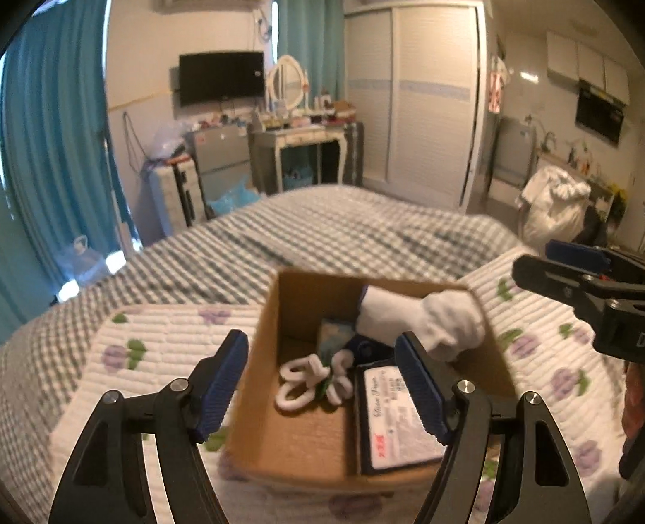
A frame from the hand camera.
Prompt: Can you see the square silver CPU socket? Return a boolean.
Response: false

Prompt: Where in the image do you see the white quilt, and how far from the camera (in centimeters)?
Response: 156,347, 25.8 cm

Prompt: The point at 375,233 is how far from the camera? Answer in a sentence.
Response: Measured from the camera, the point at 375,233 is 48.3 cm away.

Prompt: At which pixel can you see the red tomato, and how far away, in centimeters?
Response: I don't see the red tomato anywhere in the frame.

Prompt: The point at 357,397 and the point at 489,252: which one is nearer to the camera? Answer in a sentence.
Response: When the point at 357,397 and the point at 489,252 are compared by distance to the camera, the closer is the point at 357,397.

Prompt: Point to a grey checked bedcover, then give the depth in centimeters.
Response: 322,235, 48.8 cm

